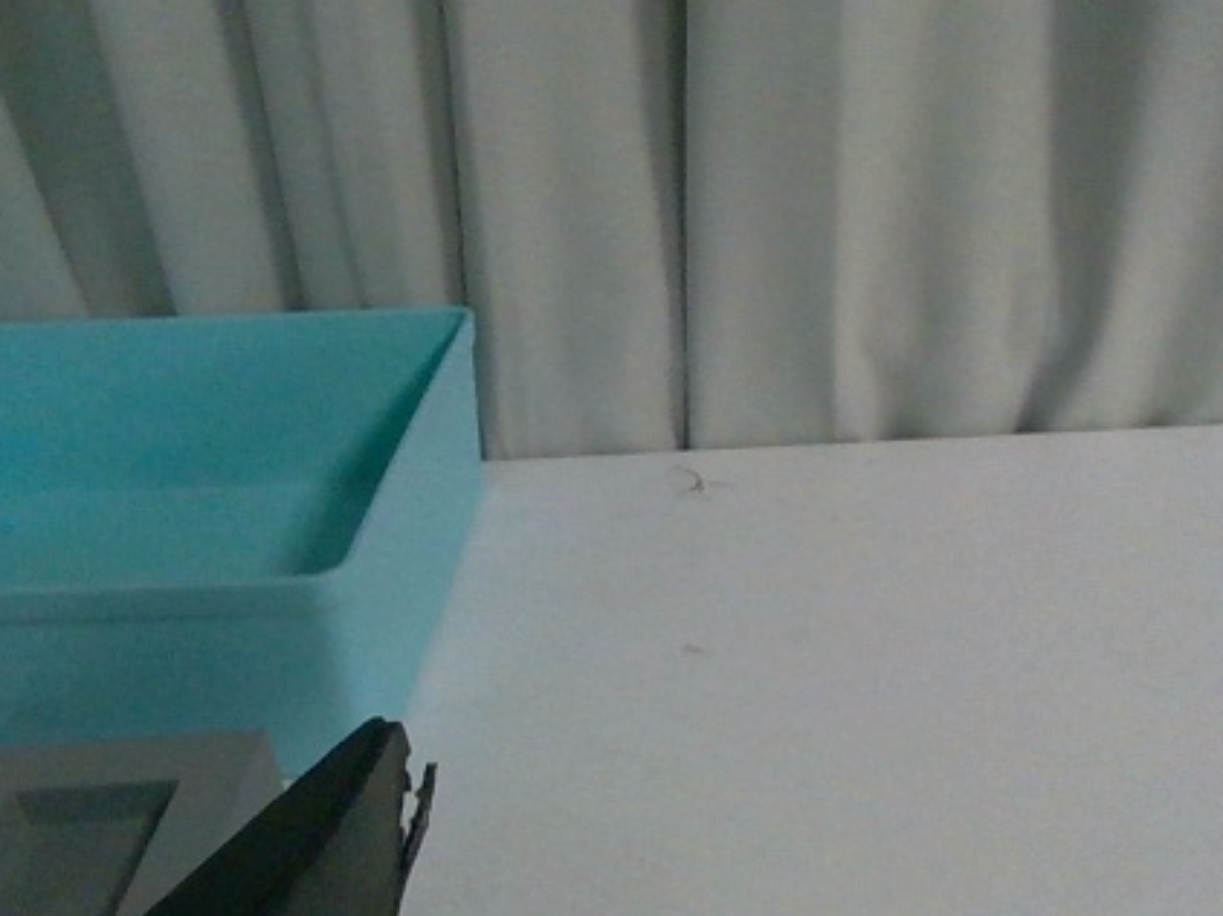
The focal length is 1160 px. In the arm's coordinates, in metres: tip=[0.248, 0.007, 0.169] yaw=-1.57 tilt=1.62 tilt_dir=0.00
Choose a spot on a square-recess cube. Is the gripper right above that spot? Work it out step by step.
Square-recess cube: pixel (53, 862)
Going straight down, the gripper lands: below the picture
Error right in the picture ≈ -0.221 m
Error up in the picture ≈ 0.172 m
Picture right, in the arm's axes = (cos(yaw), sin(yaw)) = (cos(-1.57), sin(-1.57)) = (0.001, -1.000)
Picture up, in the arm's axes = (-sin(yaw), cos(yaw)) = (1.000, 0.001)
Move = error right × picture right + error up × picture up = -0.221 × (0.001, -1.000) + 0.172 × (1.000, 0.001) = (0.172, 0.221) m
Goal = tip + move = (0.248, 0.007) + (0.172, 0.221) = (0.420, 0.228) m
Length of the move = √(0.172² + 0.221²) = 0.280 m
Lined up (within 0.02 m)? 0.280 ≥ 0.02, so no
